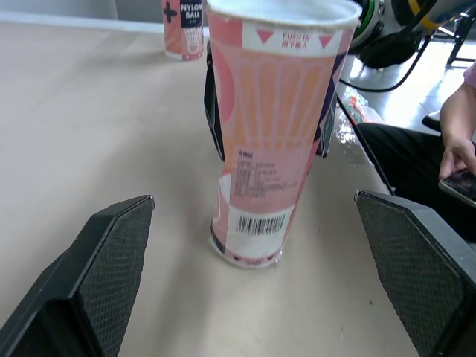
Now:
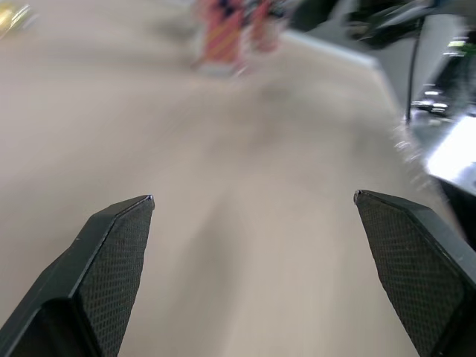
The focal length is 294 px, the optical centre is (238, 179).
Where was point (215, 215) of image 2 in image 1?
[173, 233]
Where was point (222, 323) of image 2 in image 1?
[192, 328]
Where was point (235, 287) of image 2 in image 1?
[199, 294]
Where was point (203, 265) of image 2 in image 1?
[169, 282]
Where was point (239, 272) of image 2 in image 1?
[201, 280]
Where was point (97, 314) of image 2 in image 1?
on the gripper
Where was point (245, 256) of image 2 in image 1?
[205, 263]
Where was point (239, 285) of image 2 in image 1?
[203, 291]
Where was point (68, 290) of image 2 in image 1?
on the gripper
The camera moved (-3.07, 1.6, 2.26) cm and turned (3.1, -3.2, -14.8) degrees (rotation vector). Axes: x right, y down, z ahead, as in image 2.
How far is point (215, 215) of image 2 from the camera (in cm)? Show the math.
In image 1: (173, 233)
Lens distortion: small
Without the rotation = (173, 233) rotated by (-3.1, 3.2, 14.8) degrees = (176, 232)
Parallax in x = 176 - 215 = -39 px
Pixels from centre = 176 - 238 = -62 px
Depth = (focal length × move right - pixels from centre × move ahead) / parallax = (294 × (-3.07) - (-62) × 2.26) / (-39) = (-902.58 - (-140.12)) / (-39) = -762.46 / (-39) = 19.6 cm
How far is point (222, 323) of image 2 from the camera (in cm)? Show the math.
In image 1: (192, 328)
Lens distortion: small
Without the rotation = (192, 328) rotated by (-3.1, 3.2, 14.8) degrees = (168, 332)
Parallax in x = 168 - 222 = -54 px
Pixels from centre = 168 - 238 = -70 px
Depth = (focal length × move right - pixels from centre × move ahead) / parallax = (294 × (-3.07) - (-70) × 2.26) / (-54) = (-902.58 - (-158.2)) / (-54) = -744.38 / (-54) = 13.8 cm
